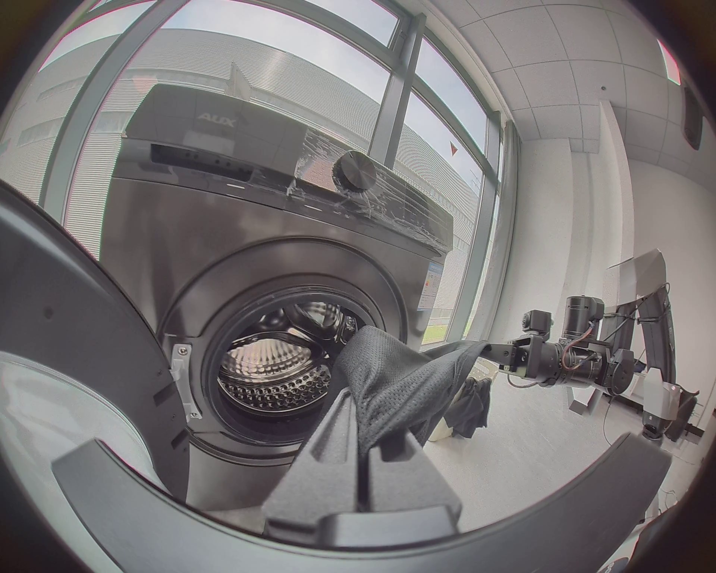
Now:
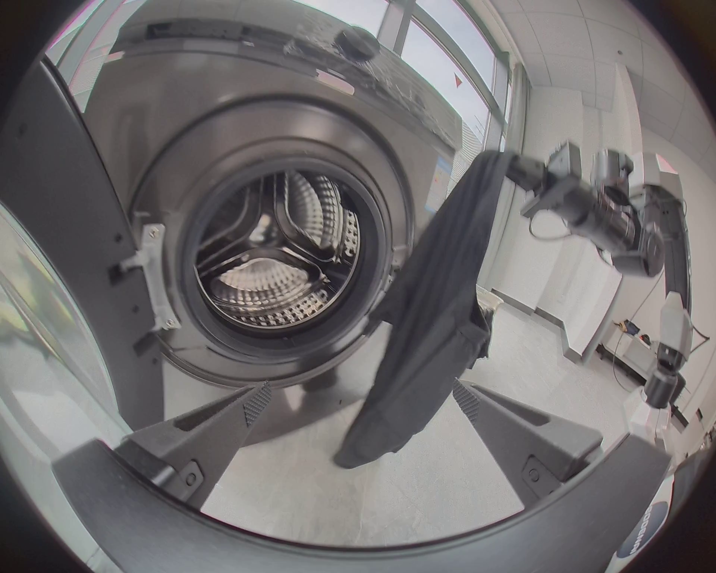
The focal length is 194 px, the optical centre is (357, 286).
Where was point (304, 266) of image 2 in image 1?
[307, 345]
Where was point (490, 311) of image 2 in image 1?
[487, 381]
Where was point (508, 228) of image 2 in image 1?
[506, 285]
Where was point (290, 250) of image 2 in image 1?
[295, 331]
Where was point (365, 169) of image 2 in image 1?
[362, 290]
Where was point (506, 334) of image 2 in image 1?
[508, 395]
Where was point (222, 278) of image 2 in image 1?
[231, 353]
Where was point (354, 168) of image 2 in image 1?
[352, 291]
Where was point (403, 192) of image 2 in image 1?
[396, 302]
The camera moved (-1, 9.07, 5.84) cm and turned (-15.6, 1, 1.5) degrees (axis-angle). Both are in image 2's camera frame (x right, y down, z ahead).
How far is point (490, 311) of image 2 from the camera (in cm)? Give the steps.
Same point in image 1: (487, 381)
Lens distortion: too large to triangulate
Estimated depth ≈ 73.2 cm
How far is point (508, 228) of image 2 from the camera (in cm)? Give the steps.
Same point in image 1: (506, 285)
Lens distortion: too large to triangulate
Estimated depth ≈ 178.3 cm
